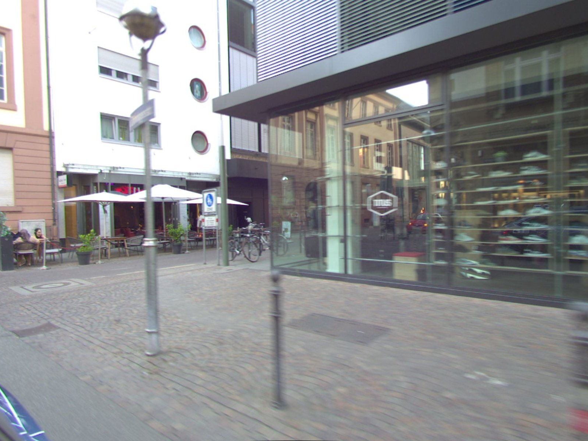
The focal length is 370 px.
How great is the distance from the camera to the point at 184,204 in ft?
58.6

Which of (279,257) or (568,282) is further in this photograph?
(279,257)

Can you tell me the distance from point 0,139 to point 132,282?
9991 mm

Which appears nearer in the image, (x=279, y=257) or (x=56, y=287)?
(x=56, y=287)

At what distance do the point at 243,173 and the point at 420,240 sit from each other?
12803 mm

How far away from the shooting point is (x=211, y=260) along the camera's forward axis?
1321 cm

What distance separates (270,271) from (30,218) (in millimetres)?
11193

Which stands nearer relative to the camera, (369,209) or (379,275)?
(379,275)

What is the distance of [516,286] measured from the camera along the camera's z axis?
5.47m

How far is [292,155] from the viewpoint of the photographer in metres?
26.1

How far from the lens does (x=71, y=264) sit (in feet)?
41.5

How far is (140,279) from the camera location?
8.68 metres

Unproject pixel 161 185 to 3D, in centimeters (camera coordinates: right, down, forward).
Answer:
(-676, -173, 1875)

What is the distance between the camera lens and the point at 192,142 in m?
20.6

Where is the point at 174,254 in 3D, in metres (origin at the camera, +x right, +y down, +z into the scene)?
(-4.77, 1.30, 14.69)

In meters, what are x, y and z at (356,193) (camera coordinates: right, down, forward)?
(1.33, -0.56, 7.78)

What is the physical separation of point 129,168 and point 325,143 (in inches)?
505

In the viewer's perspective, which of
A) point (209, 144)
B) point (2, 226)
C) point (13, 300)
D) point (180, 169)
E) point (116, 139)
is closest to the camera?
point (13, 300)

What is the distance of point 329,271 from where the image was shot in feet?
26.9

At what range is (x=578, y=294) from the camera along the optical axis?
199 inches

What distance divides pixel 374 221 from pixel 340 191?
3.99 ft

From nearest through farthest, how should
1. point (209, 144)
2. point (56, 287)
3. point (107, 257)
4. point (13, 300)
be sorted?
point (13, 300), point (56, 287), point (107, 257), point (209, 144)

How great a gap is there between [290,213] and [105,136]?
10.6 m
